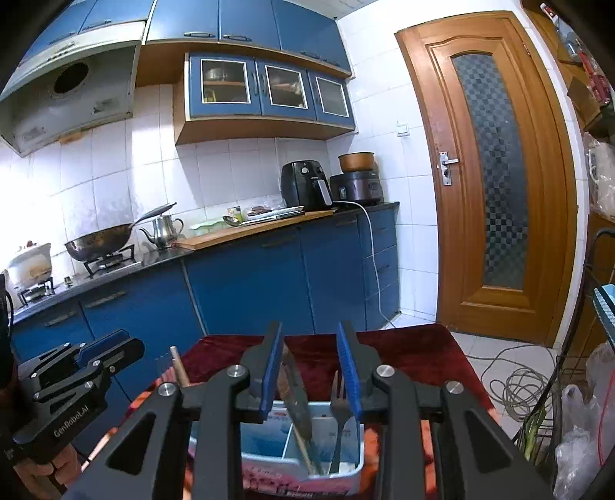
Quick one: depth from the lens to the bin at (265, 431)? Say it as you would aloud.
twenty-one centimetres

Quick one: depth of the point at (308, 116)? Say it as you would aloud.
one hundred twelve centimetres

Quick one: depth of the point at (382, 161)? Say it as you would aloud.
one hundred thirty-five centimetres

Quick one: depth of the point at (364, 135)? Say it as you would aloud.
one hundred thirty-seven centimetres

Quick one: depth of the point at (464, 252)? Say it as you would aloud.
one hundred six centimetres

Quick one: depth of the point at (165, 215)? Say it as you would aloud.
ninety-five centimetres

